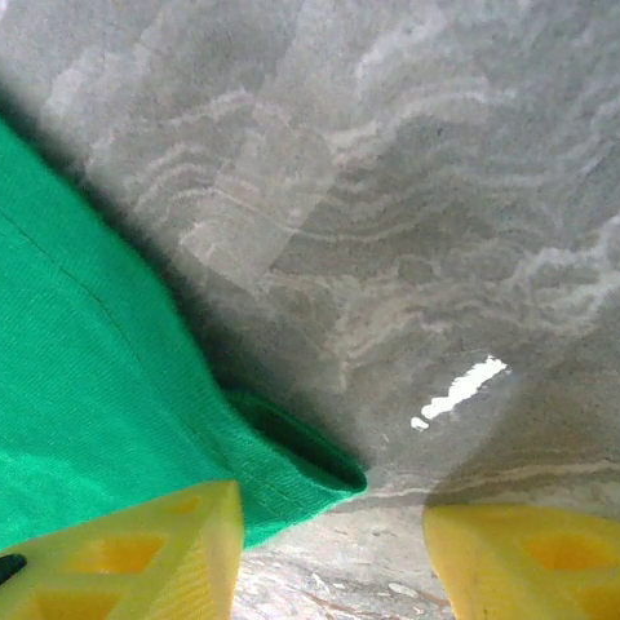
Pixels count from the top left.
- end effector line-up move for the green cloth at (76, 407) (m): 0.055 left, 0.009 up
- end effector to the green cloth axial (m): 0.016
